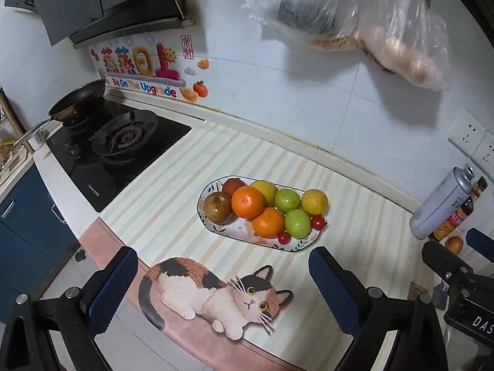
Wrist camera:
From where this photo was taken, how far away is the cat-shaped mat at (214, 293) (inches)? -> It's 14.5 inches away.
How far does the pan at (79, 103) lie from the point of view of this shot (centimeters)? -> Approximately 64.2 centimeters.
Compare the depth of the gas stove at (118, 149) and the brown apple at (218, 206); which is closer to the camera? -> It looks like the brown apple is nearer.
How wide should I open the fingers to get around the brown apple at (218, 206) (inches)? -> 2.5 inches, roughly.
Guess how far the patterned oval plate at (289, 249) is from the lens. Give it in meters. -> 0.386 meters from the camera.
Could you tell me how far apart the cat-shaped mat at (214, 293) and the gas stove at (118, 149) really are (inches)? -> 20.2 inches
